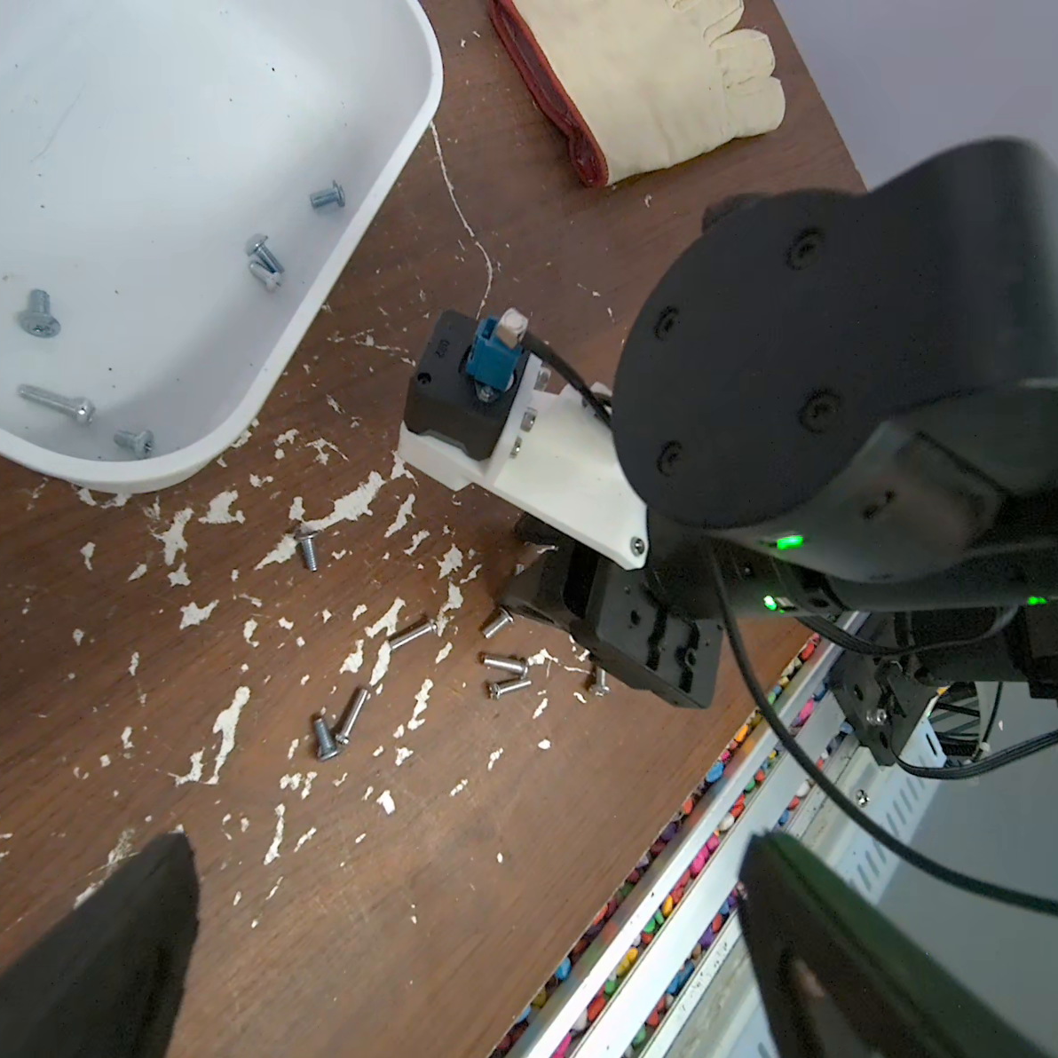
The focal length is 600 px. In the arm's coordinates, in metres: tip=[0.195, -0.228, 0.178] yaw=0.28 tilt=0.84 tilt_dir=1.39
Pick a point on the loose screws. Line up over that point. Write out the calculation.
Loose screws: pixel (327, 745)
Where the gripper would land: (279, 763)
Error right in the picture ~ 0.017 m
Error up in the picture ~ 0.006 m
Picture right, in the arm's axes = (cos(yaw), sin(yaw)) = (cos(0.28), sin(0.28)) = (0.961, 0.276)
Picture up, in the arm's axes = (-sin(yaw), cos(yaw)) = (-0.276, 0.961)
Move = error right * picture right + error up * picture up = 0.017 * (0.961, 0.276) + 0.006 * (-0.276, 0.961) = (0.015, 0.010) m
New position = tip + move = (0.195, -0.228) + (0.015, 0.010) = (0.210, -0.218) m
Length of the move = sqrt(0.015**2 + 0.010**2) = 0.018 m
Already lined up (within 0.02 m)? 0.018 < 0.02, so yes
